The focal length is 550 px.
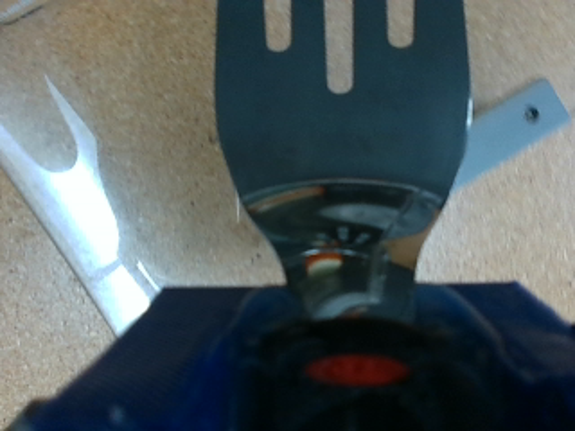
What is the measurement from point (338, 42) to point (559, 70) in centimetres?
11.6

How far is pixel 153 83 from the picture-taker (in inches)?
10.65

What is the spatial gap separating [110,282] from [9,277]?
4.8 centimetres

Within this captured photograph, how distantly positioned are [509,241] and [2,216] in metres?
0.256

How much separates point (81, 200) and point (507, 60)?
22.5cm

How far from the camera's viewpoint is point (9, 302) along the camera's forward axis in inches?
10.77

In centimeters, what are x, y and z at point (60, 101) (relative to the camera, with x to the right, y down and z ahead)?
(-11.4, -5.5, 26.8)

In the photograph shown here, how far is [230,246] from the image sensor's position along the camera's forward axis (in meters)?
0.280

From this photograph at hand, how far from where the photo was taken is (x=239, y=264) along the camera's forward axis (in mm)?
281

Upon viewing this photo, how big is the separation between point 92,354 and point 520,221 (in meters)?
0.230

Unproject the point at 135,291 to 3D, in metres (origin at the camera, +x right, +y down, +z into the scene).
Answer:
(-0.081, 0.039, 0.278)

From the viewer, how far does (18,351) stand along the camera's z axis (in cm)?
27.6

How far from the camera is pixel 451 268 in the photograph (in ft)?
0.949

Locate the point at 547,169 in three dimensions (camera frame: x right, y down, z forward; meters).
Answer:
(0.130, -0.023, 0.288)

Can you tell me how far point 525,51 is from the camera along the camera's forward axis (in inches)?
11.14

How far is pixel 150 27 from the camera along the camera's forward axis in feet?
0.880

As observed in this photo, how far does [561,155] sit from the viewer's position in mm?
288
